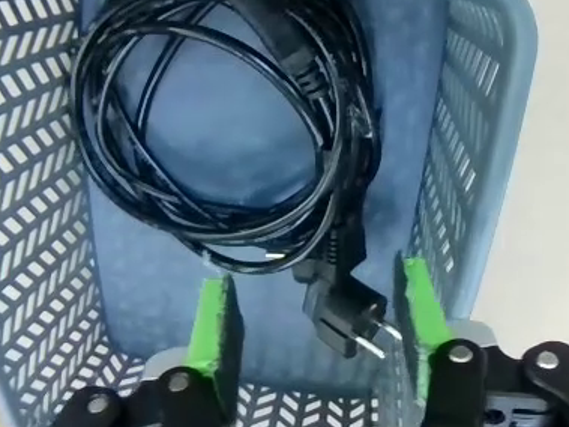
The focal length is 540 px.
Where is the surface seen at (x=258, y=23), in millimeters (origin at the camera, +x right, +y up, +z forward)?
(-11, 79, 217)

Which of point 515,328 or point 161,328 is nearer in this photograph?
point 515,328

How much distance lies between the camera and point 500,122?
14.8cm

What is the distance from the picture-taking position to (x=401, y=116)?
0.895 ft

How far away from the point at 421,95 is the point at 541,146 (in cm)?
7.4

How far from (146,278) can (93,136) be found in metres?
0.104

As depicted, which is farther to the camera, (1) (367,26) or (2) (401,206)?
(2) (401,206)

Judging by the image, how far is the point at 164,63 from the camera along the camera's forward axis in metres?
0.284

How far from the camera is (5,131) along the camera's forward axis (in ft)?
0.789

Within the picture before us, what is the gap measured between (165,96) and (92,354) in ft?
0.625

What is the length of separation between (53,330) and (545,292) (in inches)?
12.02

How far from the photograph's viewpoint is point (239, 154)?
0.995ft

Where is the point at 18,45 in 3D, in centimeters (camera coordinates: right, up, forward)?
(-13.1, 7.8, 23.6)

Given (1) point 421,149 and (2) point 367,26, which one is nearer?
(2) point 367,26

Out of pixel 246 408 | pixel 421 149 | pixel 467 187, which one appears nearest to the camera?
pixel 467 187

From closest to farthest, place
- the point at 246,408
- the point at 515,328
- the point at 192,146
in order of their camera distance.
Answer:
the point at 192,146
the point at 515,328
the point at 246,408

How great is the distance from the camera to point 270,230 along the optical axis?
0.288 meters

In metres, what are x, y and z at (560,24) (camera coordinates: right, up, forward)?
(0.139, 0.094, 0.239)

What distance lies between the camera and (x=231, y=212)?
1.010 ft

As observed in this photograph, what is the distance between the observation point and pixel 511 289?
1.038 feet

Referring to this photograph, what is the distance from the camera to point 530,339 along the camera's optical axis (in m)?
0.332

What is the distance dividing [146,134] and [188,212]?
5.2 centimetres

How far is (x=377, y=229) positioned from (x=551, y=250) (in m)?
0.108
